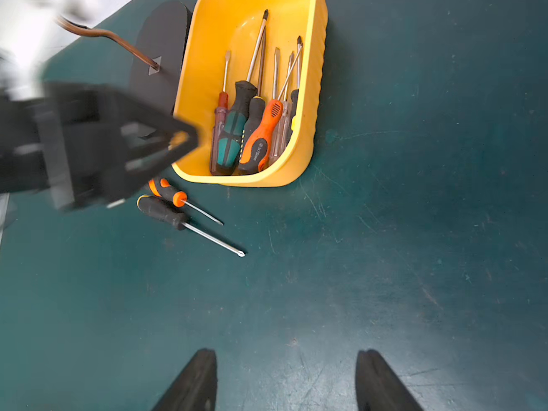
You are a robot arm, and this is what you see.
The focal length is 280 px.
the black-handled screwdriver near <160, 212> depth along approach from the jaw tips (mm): 268
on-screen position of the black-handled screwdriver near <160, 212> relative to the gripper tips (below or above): above
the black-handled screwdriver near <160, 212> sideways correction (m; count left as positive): +0.153
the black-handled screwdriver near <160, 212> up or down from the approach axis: down
